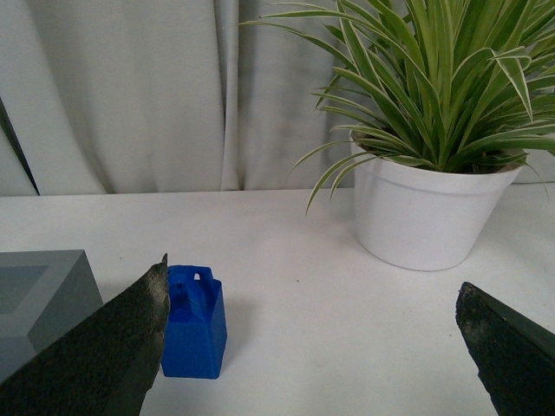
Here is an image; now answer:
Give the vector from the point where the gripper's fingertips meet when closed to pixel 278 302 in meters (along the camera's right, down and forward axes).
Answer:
(-0.007, 0.070, 0.253)

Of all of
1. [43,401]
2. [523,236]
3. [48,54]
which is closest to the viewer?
[43,401]

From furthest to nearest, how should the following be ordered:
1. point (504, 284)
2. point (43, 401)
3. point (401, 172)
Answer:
point (504, 284)
point (401, 172)
point (43, 401)

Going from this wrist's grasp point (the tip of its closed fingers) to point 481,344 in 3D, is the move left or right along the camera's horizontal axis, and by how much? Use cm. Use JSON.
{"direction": "right", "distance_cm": 4.5}

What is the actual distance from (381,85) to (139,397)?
1.107 ft

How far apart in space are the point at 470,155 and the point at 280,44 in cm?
25.8

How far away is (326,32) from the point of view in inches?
16.58

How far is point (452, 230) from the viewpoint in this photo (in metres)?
0.353

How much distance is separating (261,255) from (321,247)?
0.076 meters

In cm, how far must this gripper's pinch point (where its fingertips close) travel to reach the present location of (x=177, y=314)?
18.2

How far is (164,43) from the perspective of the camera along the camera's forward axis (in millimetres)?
418

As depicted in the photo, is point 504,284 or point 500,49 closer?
point 500,49

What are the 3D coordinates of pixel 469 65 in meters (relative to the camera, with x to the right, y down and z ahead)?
(0.149, -0.114, 0.266)

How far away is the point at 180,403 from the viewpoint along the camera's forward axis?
26.1cm

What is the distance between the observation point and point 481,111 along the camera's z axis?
0.301 m

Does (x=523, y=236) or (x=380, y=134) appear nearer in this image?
(x=380, y=134)

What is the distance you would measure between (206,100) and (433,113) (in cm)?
28.1

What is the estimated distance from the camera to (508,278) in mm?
384

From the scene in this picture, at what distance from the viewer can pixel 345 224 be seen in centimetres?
47.8

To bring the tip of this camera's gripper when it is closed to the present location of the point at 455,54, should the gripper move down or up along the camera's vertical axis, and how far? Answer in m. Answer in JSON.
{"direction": "up", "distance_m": 0.159}

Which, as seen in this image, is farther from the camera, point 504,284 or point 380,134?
point 504,284

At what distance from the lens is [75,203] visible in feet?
1.748

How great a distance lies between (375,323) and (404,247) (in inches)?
3.80

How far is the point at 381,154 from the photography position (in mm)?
348

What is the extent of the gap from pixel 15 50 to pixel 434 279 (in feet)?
1.824

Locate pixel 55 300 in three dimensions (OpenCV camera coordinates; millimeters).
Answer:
(-160, 64, 246)

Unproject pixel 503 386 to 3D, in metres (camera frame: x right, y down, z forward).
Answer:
(0.054, 0.042, 0.083)
